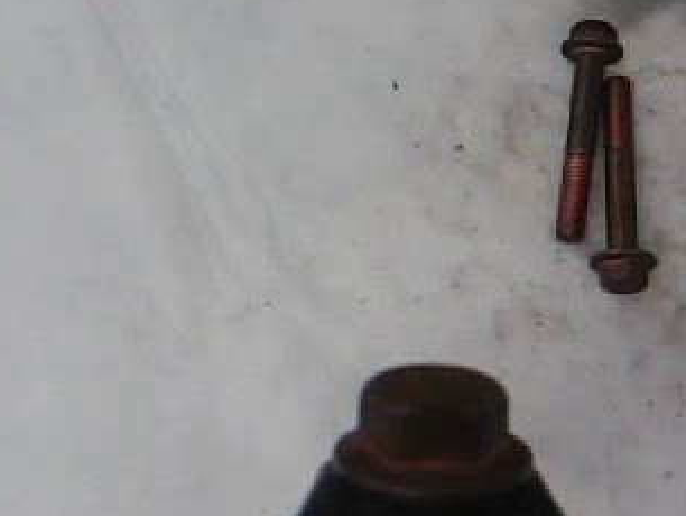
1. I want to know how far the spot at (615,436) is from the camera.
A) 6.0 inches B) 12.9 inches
B
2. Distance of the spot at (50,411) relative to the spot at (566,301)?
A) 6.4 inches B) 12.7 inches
A
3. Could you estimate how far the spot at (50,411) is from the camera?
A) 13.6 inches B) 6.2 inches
A
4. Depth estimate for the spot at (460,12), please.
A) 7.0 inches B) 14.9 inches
B
